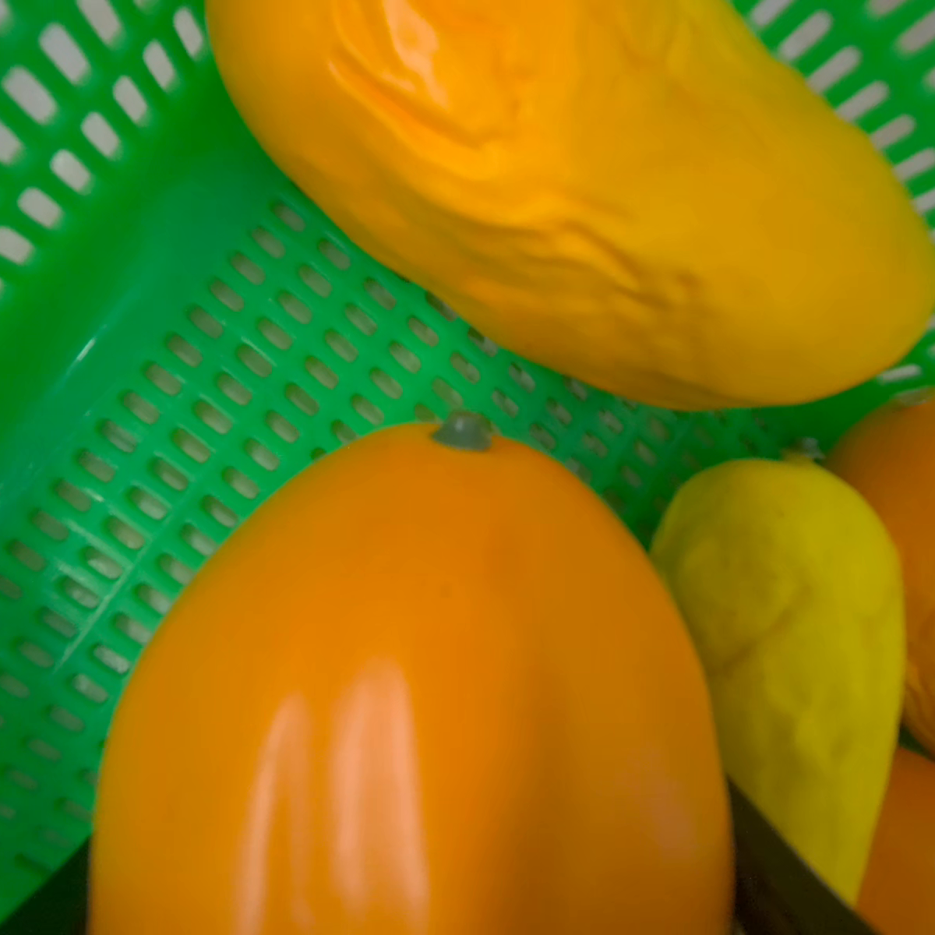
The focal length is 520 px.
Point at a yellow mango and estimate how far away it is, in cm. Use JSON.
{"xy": [582, 160], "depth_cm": 6.8}
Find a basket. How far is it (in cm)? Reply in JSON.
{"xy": [52, 326], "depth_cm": 10.8}
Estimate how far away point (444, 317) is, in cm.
12.6
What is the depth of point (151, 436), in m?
0.116
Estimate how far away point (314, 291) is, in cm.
12.1
